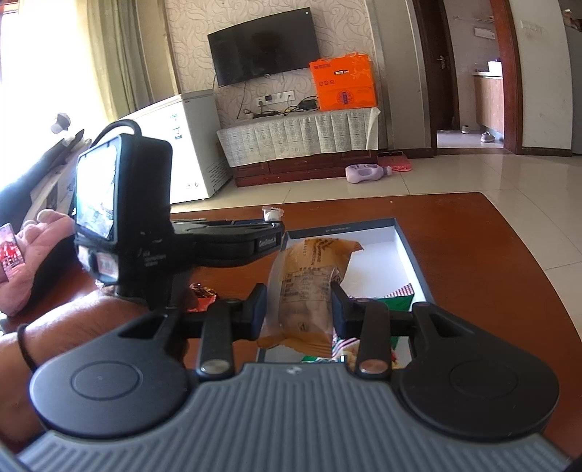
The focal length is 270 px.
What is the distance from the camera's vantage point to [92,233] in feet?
0.410

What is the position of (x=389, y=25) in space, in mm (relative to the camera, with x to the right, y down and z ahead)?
(758, -1619, 1672)

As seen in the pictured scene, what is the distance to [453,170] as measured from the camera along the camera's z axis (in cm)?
183.2

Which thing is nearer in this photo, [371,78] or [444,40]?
[371,78]

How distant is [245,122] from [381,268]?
2.049m

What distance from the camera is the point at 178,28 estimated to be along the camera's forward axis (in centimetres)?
195.2

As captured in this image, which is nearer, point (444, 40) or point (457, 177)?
point (457, 177)

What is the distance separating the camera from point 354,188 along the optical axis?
1805mm

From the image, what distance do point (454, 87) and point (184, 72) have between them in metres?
3.305

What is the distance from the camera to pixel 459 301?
27.4cm

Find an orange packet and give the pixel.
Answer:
(309, 286)

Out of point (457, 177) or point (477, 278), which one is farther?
point (457, 177)

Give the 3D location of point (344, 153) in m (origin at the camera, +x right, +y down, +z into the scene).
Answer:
(0.357, -0.513, 1.953)

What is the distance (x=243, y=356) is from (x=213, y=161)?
2.103 metres

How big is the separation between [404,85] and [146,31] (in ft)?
8.643

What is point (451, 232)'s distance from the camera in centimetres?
39.9

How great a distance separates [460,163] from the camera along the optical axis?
76.38 inches

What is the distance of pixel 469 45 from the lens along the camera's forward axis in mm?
2449
